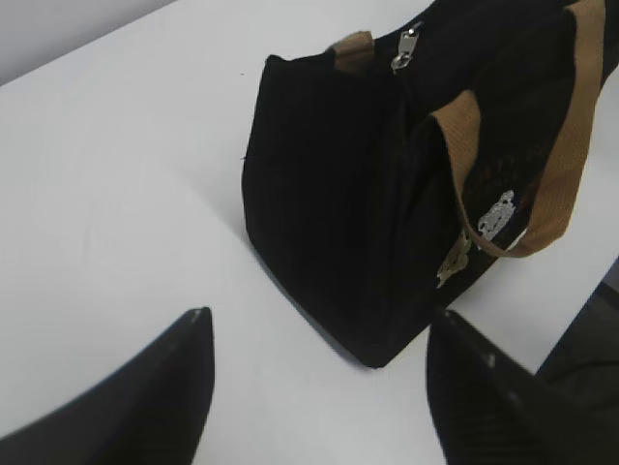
For the white table at (117, 174) versus the tan handle at (566, 145), closer to the camera is the tan handle.
For the surface at (88, 445) versus the surface at (519, 139), closer to the camera is the surface at (88, 445).
For the surface at (203, 90) versus the surface at (152, 325), closer to the camera is the surface at (152, 325).
For the surface at (258, 207) versus the surface at (49, 142), closer to the camera is the surface at (258, 207).
In this image, the depth of the surface at (102, 304) is roughly 31 cm.
